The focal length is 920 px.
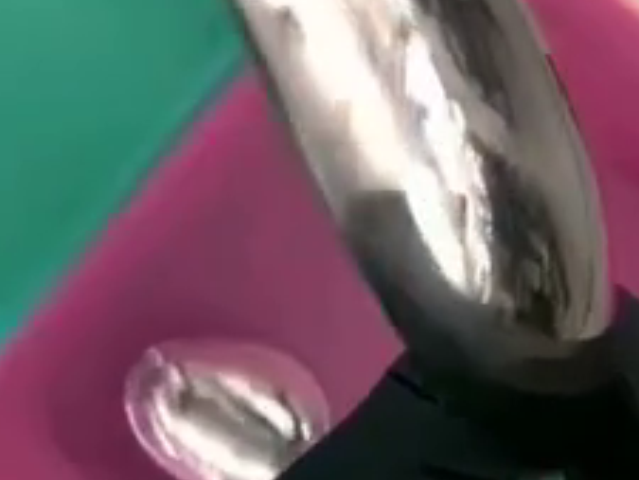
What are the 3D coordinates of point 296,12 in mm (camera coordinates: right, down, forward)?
(-2, -18, 73)

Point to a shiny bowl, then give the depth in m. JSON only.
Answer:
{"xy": [401, 132], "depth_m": 0.072}

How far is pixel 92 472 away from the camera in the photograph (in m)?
0.263

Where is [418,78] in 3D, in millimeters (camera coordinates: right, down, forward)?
(8, -13, 72)

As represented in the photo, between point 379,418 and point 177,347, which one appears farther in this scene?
point 177,347

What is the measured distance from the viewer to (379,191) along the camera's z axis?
74 mm

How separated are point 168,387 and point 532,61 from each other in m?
0.195

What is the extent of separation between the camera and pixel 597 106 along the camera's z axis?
11.01 inches

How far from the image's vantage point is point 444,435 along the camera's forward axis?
0.218 feet

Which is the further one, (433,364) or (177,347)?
(177,347)

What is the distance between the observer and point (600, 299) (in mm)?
80

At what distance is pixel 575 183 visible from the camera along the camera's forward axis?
0.253 feet

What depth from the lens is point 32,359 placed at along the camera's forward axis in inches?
10.29

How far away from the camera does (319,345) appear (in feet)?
0.909

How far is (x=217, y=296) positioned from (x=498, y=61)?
0.674 ft

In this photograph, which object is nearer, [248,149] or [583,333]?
[583,333]

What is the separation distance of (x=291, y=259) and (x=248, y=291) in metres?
0.015
